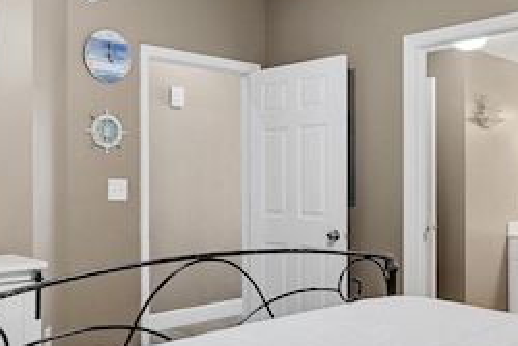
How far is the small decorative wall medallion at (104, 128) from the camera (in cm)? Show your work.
Opposite edges: (105, 109), (105, 152)
Actual span: about 24.8 cm
Span in the image = 152 - 109 = 43 px
Focal length: about 590 px
Depth = focal length * actual span / span in the image = 590 * 24.8 / 43 = 340.3 cm
